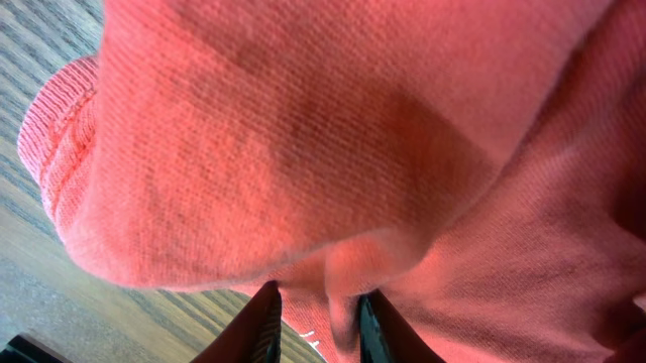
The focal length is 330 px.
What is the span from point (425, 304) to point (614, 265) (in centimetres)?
4.4

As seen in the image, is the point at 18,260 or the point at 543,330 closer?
the point at 543,330

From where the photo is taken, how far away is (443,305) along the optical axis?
0.302ft

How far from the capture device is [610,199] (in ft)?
0.212

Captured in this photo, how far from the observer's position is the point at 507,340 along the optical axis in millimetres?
92

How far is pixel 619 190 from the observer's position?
6.4cm

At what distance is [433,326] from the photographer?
9.7 cm

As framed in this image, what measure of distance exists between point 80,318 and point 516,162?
19.6cm

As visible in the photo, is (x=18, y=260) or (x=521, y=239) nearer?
(x=521, y=239)

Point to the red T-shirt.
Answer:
[333, 151]

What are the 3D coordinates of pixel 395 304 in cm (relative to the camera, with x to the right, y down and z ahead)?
(2.1, 3.6, 9.6)

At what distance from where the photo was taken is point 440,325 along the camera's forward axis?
0.096m

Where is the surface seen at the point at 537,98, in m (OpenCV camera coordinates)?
(0.038, -0.015, 0.058)

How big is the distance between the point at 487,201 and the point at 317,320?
2.48 inches

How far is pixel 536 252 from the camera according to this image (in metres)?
0.075

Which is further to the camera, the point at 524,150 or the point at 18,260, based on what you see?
the point at 18,260

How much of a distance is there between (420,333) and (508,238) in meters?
0.043

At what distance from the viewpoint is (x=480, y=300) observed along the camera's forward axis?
88mm
